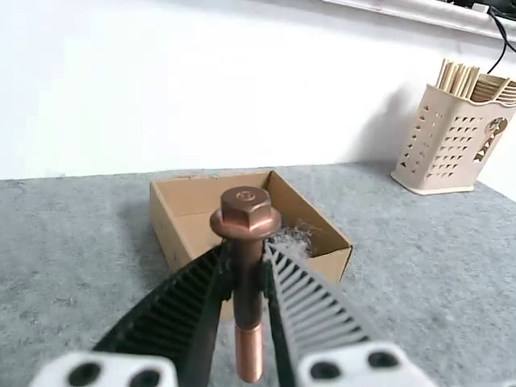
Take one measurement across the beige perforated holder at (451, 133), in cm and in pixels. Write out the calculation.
True span ≈ 15.2 cm
Opposite edges: (432, 193), (470, 101)
Span in the image = √((470 − 432)² + (193 − 101)²) = 100 px
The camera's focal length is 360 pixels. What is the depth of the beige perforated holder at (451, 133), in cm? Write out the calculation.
Depth = focal length × true span / span in the image = 360 × 15.2 / 100 = 54.7 cm
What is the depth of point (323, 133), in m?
0.59
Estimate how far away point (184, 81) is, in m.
0.45
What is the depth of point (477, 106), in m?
0.54
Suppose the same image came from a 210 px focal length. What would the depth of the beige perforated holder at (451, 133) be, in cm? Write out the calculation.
Depth = focal length × true span / span in the image = 210 × 15.2 / 100 = 31.9 cm
